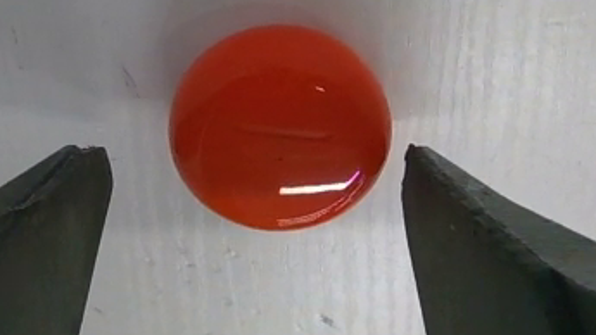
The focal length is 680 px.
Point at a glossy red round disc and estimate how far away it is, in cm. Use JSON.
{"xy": [280, 114], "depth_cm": 14.1}
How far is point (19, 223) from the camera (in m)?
0.099
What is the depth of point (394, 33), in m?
0.152
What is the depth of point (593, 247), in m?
0.089
